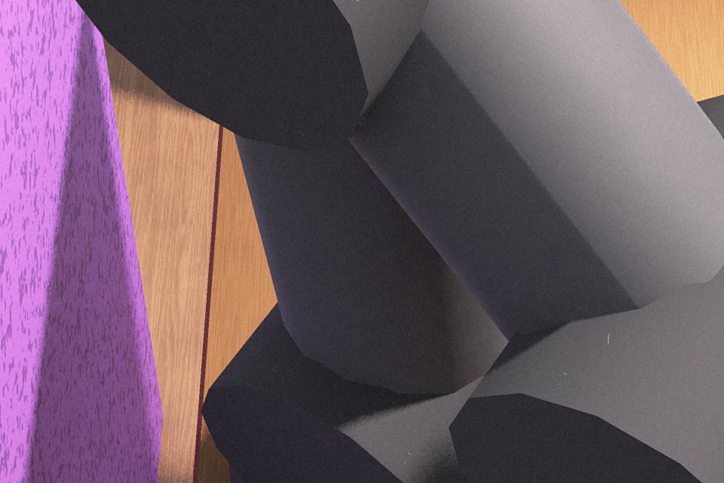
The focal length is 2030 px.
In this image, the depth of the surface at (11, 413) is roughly ninety-four centimetres.
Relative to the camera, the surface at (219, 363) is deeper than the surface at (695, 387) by thirty-two centimetres.
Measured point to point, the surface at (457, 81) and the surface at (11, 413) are fifty centimetres apart.
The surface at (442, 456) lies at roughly sixty-five centimetres from the camera.
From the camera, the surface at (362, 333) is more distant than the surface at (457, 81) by thirteen centimetres.
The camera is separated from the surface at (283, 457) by sixty-eight centimetres.
